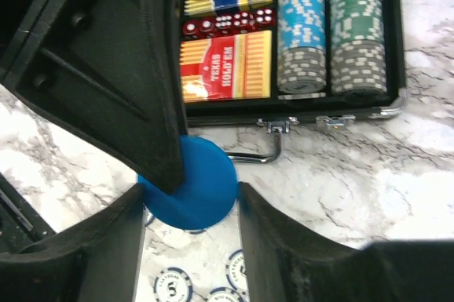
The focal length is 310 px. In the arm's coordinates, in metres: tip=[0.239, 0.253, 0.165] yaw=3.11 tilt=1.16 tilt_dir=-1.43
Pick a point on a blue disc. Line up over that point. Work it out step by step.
Blue disc: pixel (203, 200)
Going straight down, the gripper lands at: (192, 189)
Error right in the picture ≈ 0.004 m
Error up in the picture ≈ -0.005 m
Picture right, in the arm's axes = (cos(yaw), sin(yaw)) = (cos(3.11), sin(3.11)) = (-1.000, 0.032)
Picture up, in the arm's axes = (-sin(yaw), cos(yaw)) = (-0.032, -1.000)
Move = error right * picture right + error up * picture up = 0.004 * (-1.000, 0.032) + (-0.005) * (-0.032, -1.000) = (-0.004, 0.005) m
New position = tip + move = (0.239, 0.253) + (-0.004, 0.005) = (0.235, 0.258) m
Length of the move = sqrt((-0.004)^2 + 0.005^2) = 0.006 m
Lined up before moving (within 0.02 m)? 0.006 < 0.02, so yes
